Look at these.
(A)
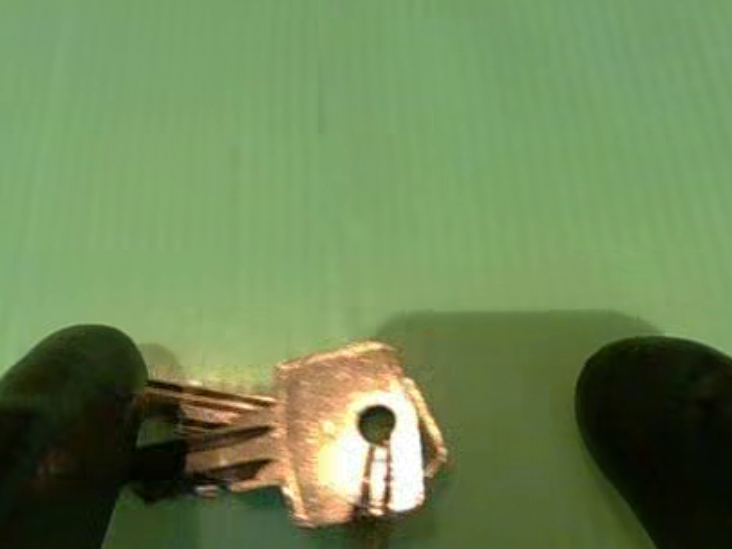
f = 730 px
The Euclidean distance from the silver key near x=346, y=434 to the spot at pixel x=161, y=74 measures 3 inches.
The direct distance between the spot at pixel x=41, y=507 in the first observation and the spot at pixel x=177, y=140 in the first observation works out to 3 inches.
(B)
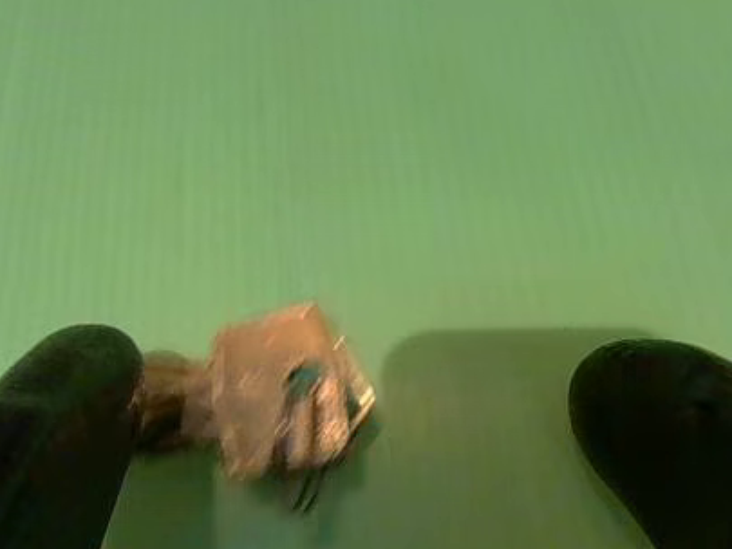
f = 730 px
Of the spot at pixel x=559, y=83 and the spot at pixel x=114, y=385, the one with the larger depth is the spot at pixel x=559, y=83.
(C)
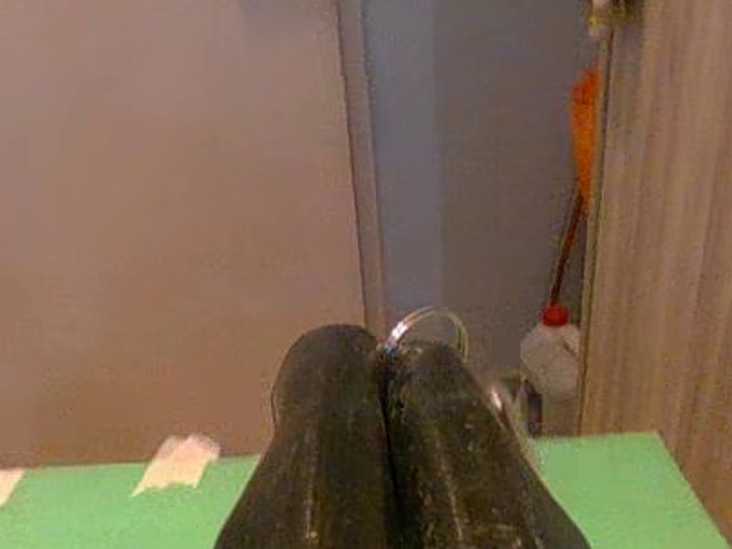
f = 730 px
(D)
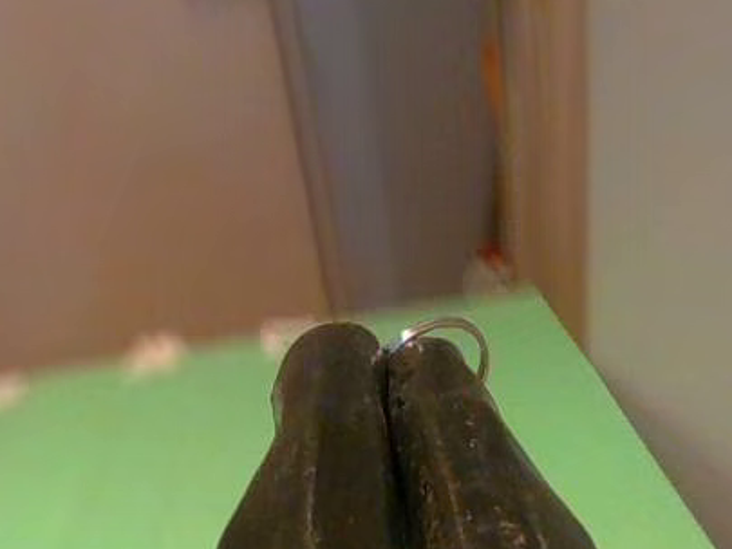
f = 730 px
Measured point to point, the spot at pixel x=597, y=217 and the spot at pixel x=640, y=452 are 6 inches apart.
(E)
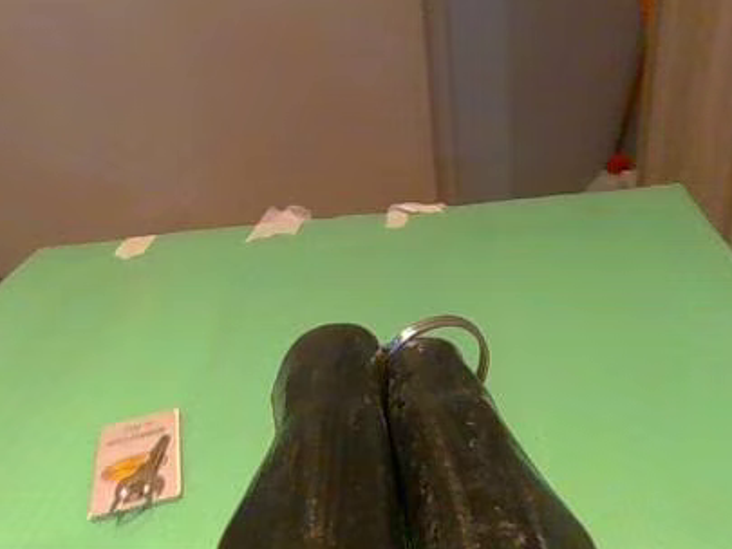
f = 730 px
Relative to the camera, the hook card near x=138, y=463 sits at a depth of 16 inches.
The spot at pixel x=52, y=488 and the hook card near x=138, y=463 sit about 2 inches from each other.
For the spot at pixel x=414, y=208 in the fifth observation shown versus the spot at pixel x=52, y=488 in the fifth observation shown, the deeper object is the spot at pixel x=414, y=208 in the fifth observation shown.
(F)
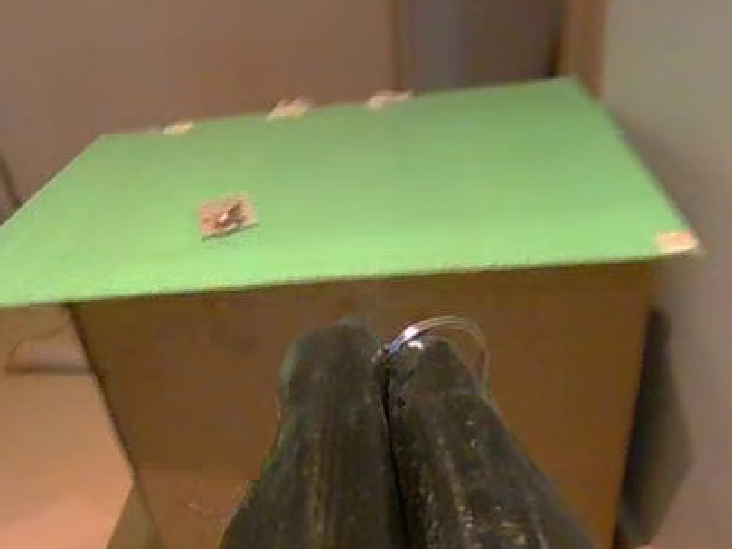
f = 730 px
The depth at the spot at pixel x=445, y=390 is 3 inches.
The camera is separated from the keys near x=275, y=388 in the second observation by 4 inches.
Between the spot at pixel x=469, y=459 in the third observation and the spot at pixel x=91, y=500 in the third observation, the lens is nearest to the spot at pixel x=469, y=459 in the third observation.
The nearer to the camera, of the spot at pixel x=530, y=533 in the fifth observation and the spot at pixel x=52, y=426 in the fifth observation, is the spot at pixel x=530, y=533 in the fifth observation.
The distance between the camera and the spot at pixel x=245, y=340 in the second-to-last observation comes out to 20 inches.
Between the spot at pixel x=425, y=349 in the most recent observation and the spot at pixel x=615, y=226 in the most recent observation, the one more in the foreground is the spot at pixel x=425, y=349 in the most recent observation.
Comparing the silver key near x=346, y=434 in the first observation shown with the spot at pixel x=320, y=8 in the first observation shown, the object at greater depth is the spot at pixel x=320, y=8 in the first observation shown.
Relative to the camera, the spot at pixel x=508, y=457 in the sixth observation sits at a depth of 3 inches.
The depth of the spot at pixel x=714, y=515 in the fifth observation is 13 inches.
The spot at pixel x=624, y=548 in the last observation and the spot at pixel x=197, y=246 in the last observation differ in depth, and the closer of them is the spot at pixel x=197, y=246 in the last observation.
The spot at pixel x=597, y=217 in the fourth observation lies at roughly 19 inches from the camera.
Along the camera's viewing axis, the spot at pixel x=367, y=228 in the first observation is 5 inches out.
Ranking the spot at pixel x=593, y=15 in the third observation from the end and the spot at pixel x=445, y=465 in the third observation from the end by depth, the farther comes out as the spot at pixel x=593, y=15 in the third observation from the end.
